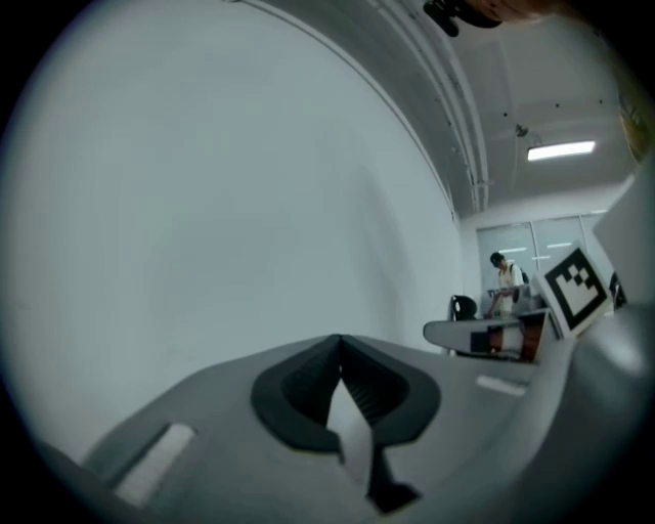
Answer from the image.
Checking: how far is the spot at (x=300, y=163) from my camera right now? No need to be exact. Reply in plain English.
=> The depth is 9 in.
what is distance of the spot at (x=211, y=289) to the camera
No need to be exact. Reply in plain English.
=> 6 in, roughly.
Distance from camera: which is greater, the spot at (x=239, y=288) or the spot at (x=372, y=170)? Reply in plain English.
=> The spot at (x=372, y=170) is the more distant one.
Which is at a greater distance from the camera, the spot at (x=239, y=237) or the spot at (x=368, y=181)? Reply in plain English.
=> The spot at (x=368, y=181), it's more distant.
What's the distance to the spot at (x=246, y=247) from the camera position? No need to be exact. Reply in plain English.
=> Estimated at 7 in.
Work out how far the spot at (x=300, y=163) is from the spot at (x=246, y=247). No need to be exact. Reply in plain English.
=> 7 in or so.
